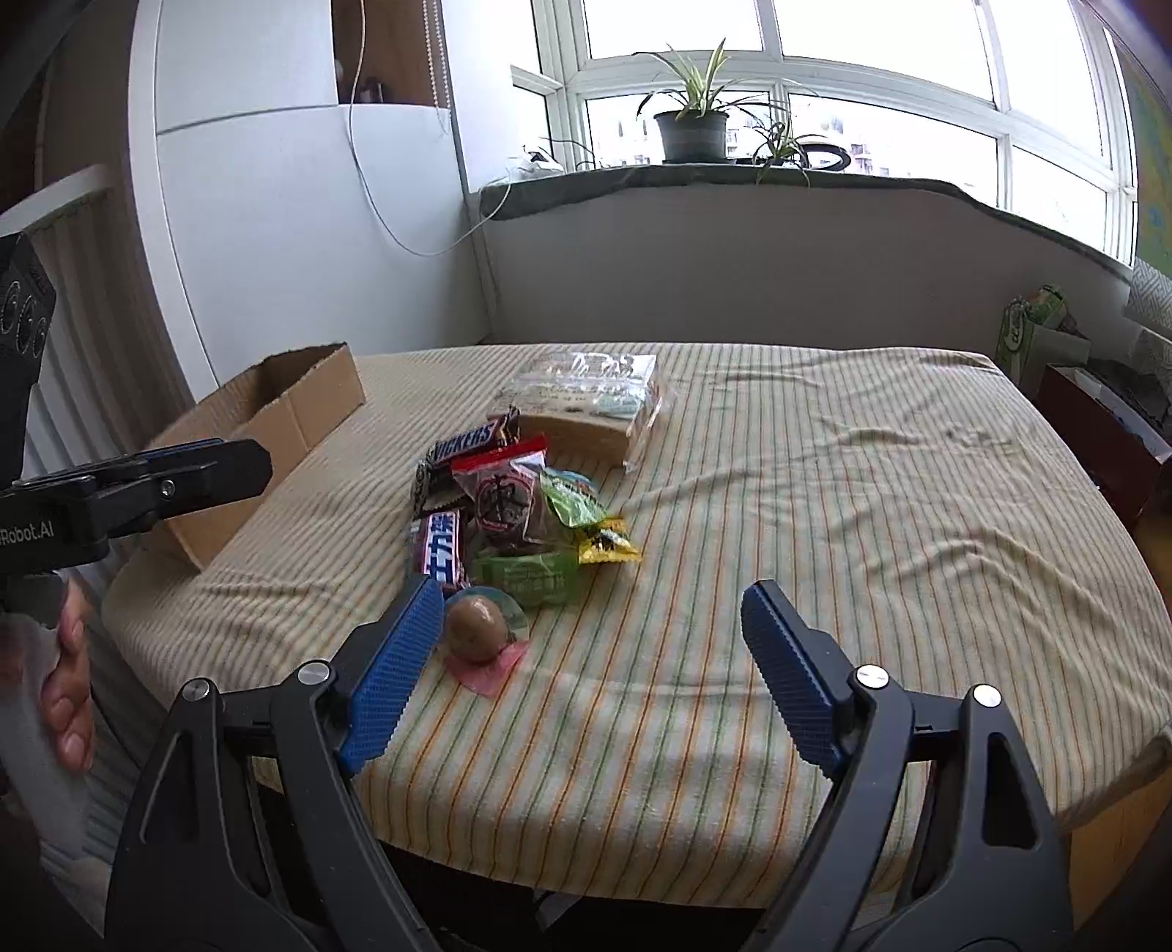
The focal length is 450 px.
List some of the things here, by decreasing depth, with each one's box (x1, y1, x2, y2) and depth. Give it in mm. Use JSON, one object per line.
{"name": "potted green plant", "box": [636, 40, 799, 163], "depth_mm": 647}
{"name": "brown cardboard box", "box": [150, 343, 365, 569], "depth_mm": 304}
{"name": "clear plastic bread package", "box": [489, 352, 666, 472], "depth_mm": 270}
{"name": "green snack packet", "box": [541, 467, 607, 529], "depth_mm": 221}
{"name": "red snack packet", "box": [451, 436, 546, 543], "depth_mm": 220}
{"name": "yellow candy packet", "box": [578, 517, 642, 565], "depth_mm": 205}
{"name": "green snack packet", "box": [472, 548, 578, 607], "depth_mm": 191}
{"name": "brown packaged egg", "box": [443, 595, 511, 664], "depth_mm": 166}

